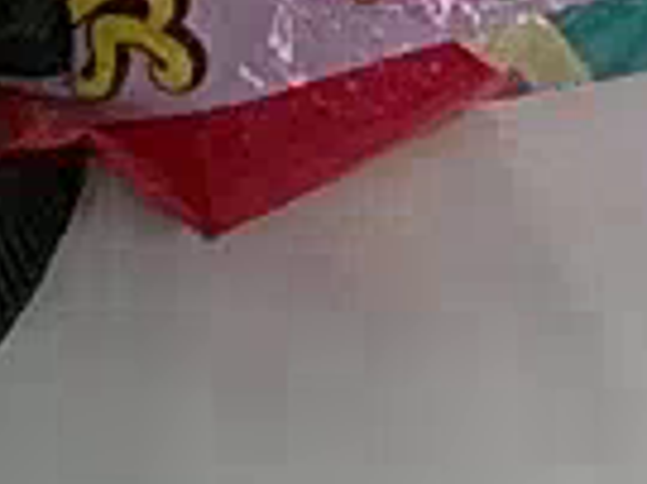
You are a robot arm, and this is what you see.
How far back from the lens is the surface at x=222, y=476? (Unit: meters) A rough figure will do. Leave out the unit.

0.19

How far back from the lens is the surface at x=361, y=366? (Unit: meters) A rough figure will do. Leave out the unit.

0.21

How far back from the lens is the surface at x=625, y=218? (Unit: meters) A rough figure will do. Leave out the unit.

0.26

